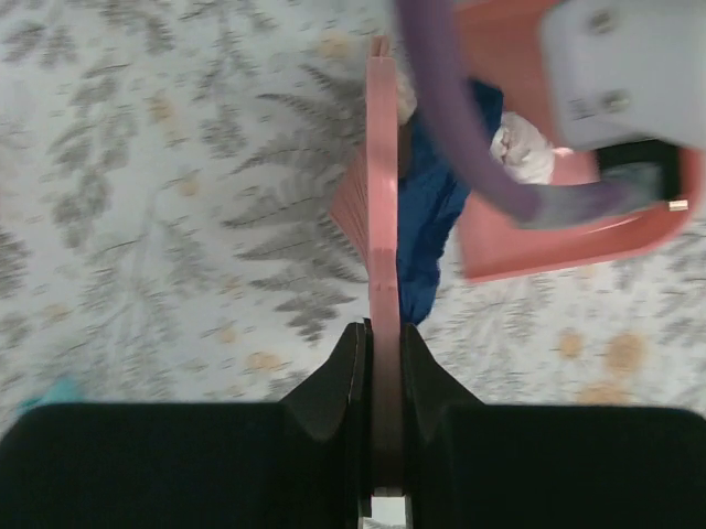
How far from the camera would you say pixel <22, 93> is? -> 26.1 cm.
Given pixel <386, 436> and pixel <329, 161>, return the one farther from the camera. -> Pixel <329, 161>.
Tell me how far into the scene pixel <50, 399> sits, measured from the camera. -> 29.8 cm.
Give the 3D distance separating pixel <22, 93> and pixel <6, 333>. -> 13.7 cm.
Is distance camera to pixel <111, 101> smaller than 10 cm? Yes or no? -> No.
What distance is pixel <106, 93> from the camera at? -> 25.9 cm.
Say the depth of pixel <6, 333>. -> 29.2 cm.
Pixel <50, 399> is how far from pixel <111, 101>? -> 17.9 cm.
